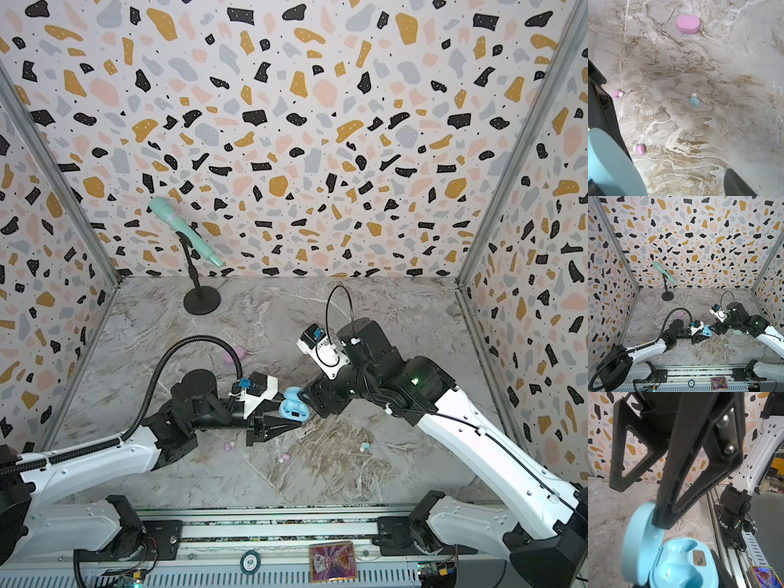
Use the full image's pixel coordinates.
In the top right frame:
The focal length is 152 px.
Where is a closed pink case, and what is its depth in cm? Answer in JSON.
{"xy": [688, 23], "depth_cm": 39.5}
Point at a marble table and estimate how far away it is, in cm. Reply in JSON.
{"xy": [757, 74], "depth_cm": 35.9}
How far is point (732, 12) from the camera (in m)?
0.418
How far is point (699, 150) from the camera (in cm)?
32.6
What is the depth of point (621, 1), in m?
0.478
